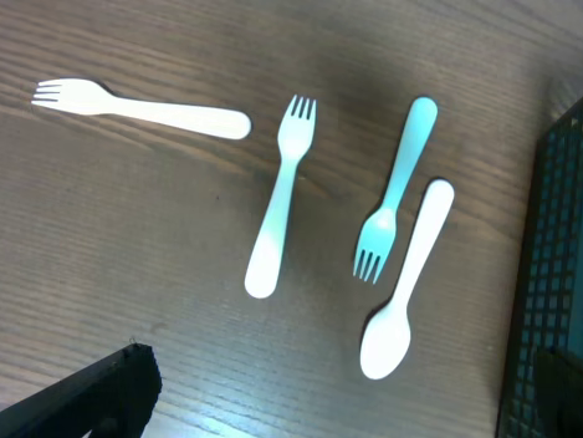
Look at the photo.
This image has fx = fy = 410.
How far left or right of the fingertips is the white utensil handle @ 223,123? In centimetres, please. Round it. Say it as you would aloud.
Left: nine centimetres.
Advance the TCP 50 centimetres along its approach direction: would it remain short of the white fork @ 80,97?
Nope.
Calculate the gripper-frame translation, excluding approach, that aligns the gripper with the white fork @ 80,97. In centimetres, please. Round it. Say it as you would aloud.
Left: nineteen centimetres / up: three centimetres.
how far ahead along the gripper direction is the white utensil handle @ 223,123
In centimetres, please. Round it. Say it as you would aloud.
Twenty-four centimetres.
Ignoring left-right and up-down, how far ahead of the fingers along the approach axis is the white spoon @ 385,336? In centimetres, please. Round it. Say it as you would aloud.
Sixteen centimetres.
